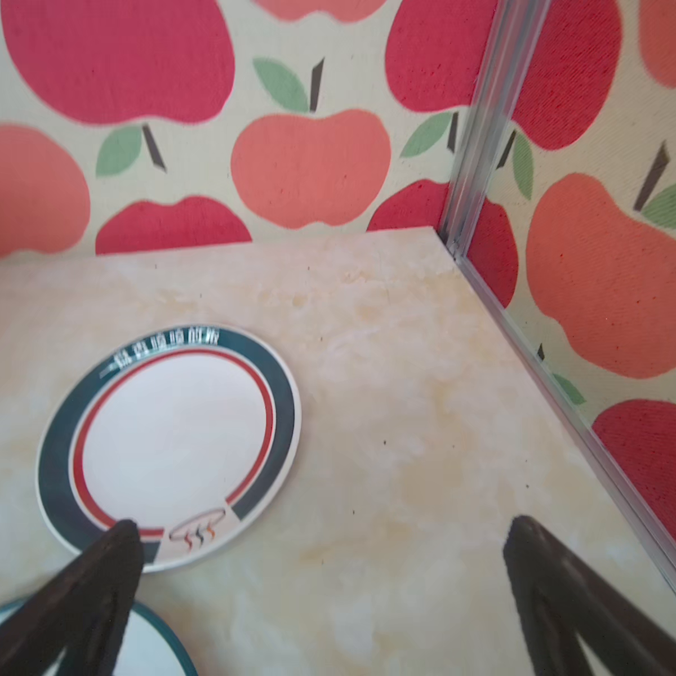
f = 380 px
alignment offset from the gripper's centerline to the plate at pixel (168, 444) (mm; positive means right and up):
-108, -106
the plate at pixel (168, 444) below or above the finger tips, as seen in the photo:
above
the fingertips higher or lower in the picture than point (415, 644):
higher
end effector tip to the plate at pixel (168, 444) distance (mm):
208
